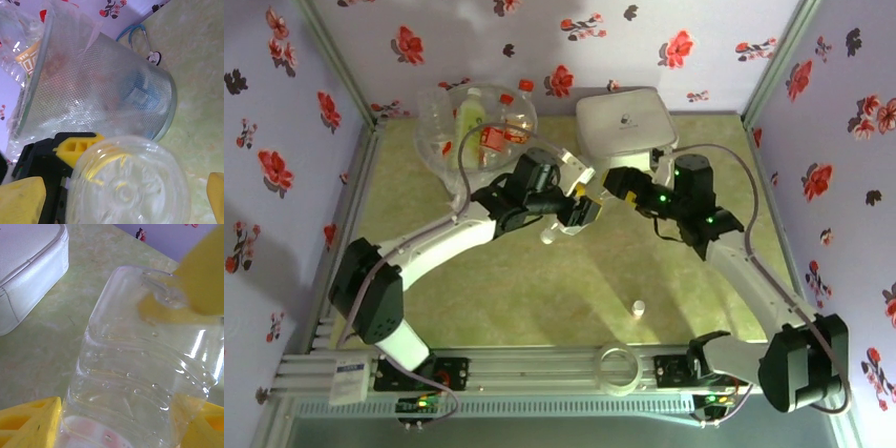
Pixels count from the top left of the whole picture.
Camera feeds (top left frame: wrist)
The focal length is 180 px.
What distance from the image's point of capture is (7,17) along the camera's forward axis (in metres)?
0.228

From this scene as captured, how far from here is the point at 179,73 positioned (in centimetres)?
39.6

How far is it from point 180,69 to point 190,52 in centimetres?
4.1

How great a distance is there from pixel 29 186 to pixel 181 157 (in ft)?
1.032

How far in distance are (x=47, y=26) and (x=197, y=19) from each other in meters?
0.321

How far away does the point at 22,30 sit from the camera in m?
0.232

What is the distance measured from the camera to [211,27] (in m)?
0.350

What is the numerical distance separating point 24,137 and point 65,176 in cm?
12.1

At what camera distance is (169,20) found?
47.0 centimetres

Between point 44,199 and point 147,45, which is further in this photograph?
point 147,45

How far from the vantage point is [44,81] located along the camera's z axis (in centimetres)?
24.0

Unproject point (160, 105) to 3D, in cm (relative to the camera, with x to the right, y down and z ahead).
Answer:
(9.7, -1.3, 35.9)

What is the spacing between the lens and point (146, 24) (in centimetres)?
56.3

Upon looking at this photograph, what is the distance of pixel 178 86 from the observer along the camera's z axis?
0.392 meters

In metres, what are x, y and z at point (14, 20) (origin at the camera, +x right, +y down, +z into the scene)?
(-0.121, -0.113, 0.230)

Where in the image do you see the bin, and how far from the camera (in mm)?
(111,89), 300 mm

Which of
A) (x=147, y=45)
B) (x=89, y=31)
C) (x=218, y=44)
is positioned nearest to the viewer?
(x=89, y=31)

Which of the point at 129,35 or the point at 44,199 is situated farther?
the point at 129,35
